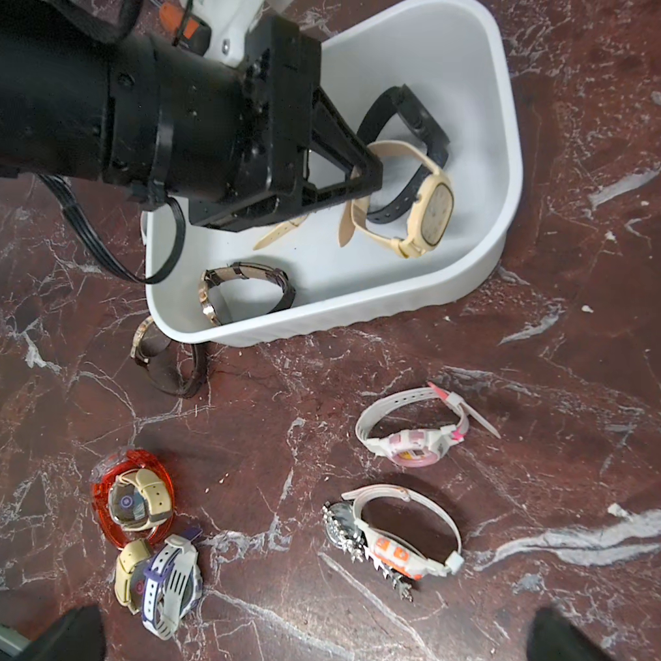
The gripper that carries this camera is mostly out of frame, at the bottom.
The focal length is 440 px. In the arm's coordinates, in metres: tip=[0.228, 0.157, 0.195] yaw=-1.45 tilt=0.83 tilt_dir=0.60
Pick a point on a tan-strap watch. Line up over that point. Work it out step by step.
Tan-strap watch: pixel (432, 207)
Going straight down, the gripper lands at: (451, 548)
Gap right in the image ≈ 0.011 m, ignoring height (the point only appears left of the landing spot because of the viewpoint)
Gap up in the image ≈ 0.173 m
Image right, in the arm's axes = (cos(yaw), sin(yaw)) = (cos(-1.45), sin(-1.45)) = (0.121, -0.993)
Image up, in the arm's axes = (-sin(yaw), cos(yaw)) = (0.993, 0.121)
Move = gap right × image right + gap up × image up = 0.011 × (0.121, -0.993) + 0.173 × (0.993, 0.121) = (0.173, 0.010) m
New position = tip + move = (0.228, 0.157) + (0.173, 0.010) = (0.401, 0.167) m
Distance to move = √(0.173² + 0.010²) = 0.173 m
Already lined up (within 0.02 m)? 0.173 ≥ 0.02, so no
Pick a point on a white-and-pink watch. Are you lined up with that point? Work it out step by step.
White-and-pink watch: pixel (415, 446)
Going straight down, the gripper lands at: (451, 548)
Gap right in the image ≈ -0.011 m
Gap up in the image ≈ 0.053 m
Image right, in the arm's axes = (cos(yaw), sin(yaw)) = (cos(-1.45), sin(-1.45)) = (0.121, -0.993)
Image up, in the arm's axes = (-sin(yaw), cos(yaw)) = (0.993, 0.121)
Move = gap right × image right + gap up × image up = -0.011 × (0.121, -0.993) + 0.053 × (0.993, 0.121) = (0.051, 0.017) m
New position = tip + move = (0.228, 0.157) + (0.051, 0.017) = (0.279, 0.174) m
Distance to move = √(0.051² + 0.017²) = 0.054 m
Lined up (within 0.02 m)? 0.054 ≥ 0.02, so no
